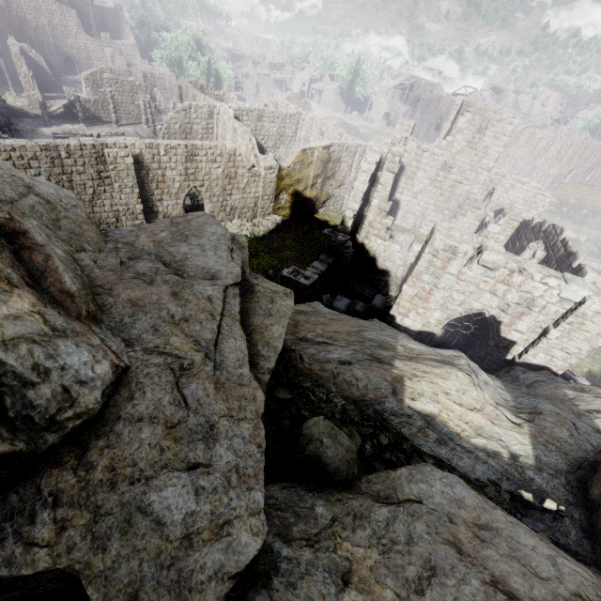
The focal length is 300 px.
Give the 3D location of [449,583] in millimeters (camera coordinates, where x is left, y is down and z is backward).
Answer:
(-1278, 2431, -2580)

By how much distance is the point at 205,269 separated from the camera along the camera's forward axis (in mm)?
4629

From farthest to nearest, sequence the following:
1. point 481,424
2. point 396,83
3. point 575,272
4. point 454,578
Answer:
point 396,83, point 575,272, point 481,424, point 454,578

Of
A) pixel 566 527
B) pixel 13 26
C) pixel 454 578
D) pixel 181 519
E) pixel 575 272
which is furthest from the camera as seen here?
pixel 13 26

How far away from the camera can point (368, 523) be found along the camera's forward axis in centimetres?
299

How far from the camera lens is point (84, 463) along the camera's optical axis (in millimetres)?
2299

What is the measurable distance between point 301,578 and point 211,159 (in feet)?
73.6

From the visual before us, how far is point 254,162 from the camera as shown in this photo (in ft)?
79.3

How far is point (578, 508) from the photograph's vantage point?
444cm

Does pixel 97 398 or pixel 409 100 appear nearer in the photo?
pixel 97 398

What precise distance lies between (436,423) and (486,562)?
242cm

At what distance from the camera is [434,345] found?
1680 centimetres

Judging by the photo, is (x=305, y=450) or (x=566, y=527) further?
(x=566, y=527)

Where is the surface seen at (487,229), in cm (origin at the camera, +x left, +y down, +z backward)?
(-1121, -424, -1798)

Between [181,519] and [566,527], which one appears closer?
[181,519]

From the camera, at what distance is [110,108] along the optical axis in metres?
38.5

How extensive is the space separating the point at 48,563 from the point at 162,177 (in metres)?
21.4

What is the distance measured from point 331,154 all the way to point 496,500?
26.3 m

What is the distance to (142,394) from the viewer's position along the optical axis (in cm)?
279

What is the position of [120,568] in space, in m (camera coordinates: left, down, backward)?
(1.15, 1.71, -1.92)

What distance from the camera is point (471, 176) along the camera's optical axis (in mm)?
28578

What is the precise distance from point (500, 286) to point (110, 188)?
21.0 meters

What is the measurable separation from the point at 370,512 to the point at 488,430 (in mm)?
3400
